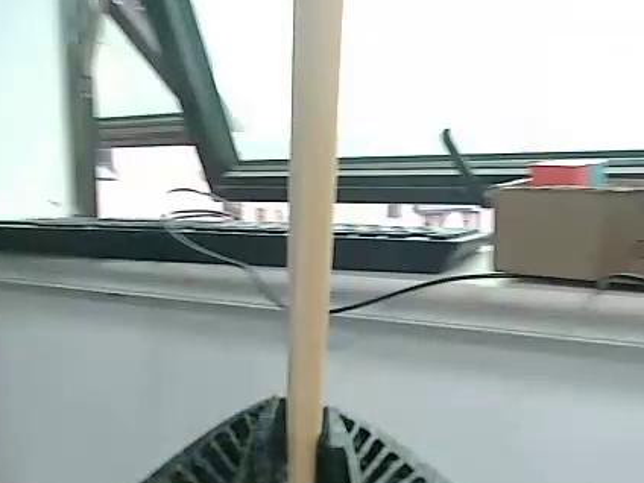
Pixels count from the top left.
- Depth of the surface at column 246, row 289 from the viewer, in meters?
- 0.480 m
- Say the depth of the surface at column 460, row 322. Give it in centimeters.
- 41.7 cm
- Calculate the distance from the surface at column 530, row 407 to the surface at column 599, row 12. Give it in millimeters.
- 473 mm
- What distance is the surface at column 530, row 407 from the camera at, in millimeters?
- 428 mm
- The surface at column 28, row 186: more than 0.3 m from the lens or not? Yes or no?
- Yes
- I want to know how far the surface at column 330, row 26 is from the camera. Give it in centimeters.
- 10.1 cm
